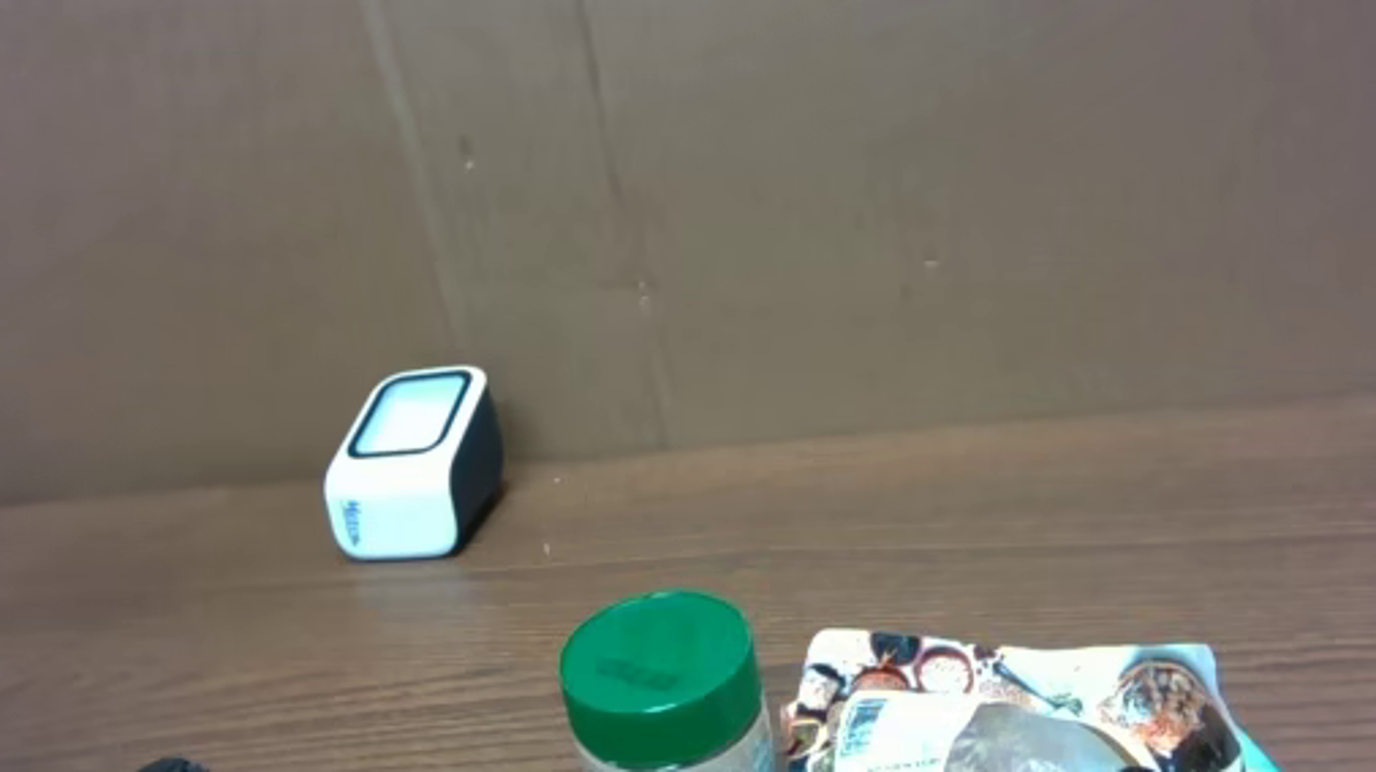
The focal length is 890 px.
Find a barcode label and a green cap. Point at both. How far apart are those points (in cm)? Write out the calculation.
Barcode label: at (904, 724), depth ≈ 28.2 cm
Green cap: at (662, 678), depth ≈ 27.8 cm
Offset across the image ≈ 7.9 cm
Depth offset = 28.2 − 27.8 = 0.4 cm
Distance = √(offset across the image² + depth offset²) = √(7.9² + 0.4²) = 7.9 cm
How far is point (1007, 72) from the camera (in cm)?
50.2
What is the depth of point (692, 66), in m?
0.536
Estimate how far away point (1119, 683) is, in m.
0.267
